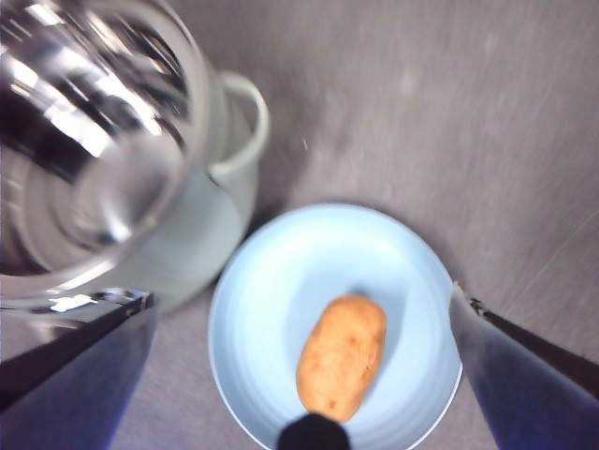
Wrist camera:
true distance the lid at pixel (85, 151) to the plate at pixel (282, 282) = 0.22 metres.
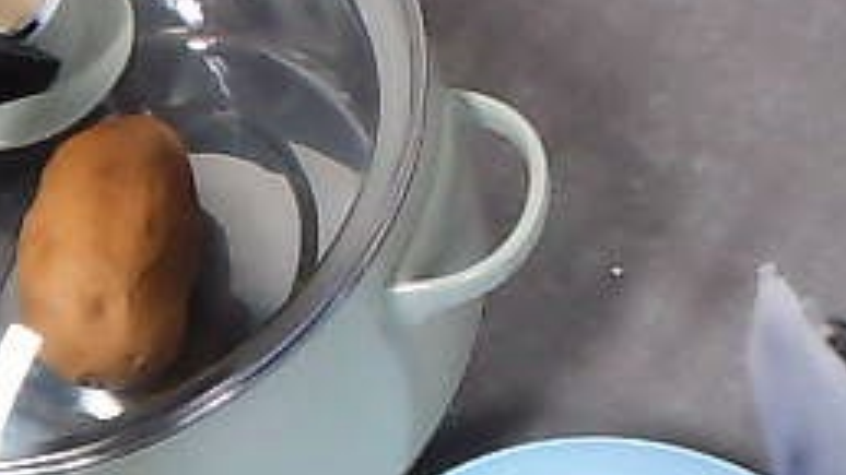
true distance the potato at pixel (113, 240) to the lid at pixel (263, 11) = 0.11 metres.
